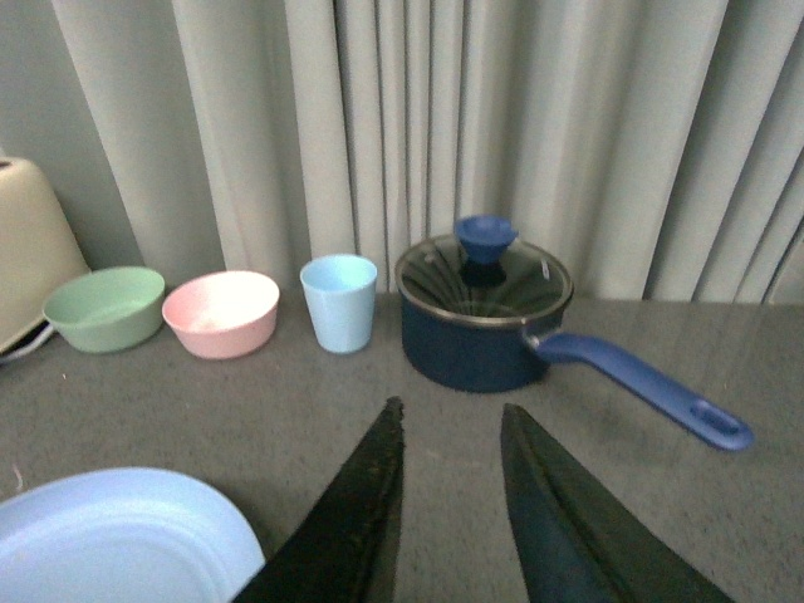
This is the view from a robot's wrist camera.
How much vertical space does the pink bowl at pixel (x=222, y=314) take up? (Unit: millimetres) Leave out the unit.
44
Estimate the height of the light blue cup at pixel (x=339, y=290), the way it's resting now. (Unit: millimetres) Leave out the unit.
81
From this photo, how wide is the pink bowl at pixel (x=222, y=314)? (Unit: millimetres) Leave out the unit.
112
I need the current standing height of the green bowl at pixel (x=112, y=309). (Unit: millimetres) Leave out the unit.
45
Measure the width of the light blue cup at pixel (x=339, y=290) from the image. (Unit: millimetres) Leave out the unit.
66
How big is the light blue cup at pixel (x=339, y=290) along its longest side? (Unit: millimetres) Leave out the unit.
107
